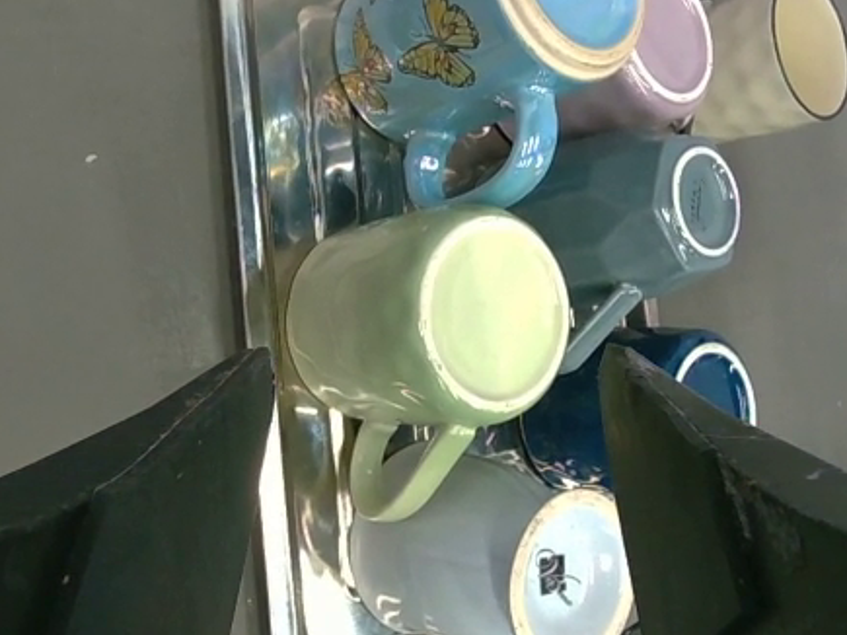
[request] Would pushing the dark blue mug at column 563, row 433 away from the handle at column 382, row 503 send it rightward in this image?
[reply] yes
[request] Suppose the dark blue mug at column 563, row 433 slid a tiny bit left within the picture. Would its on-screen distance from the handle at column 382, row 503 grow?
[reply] no
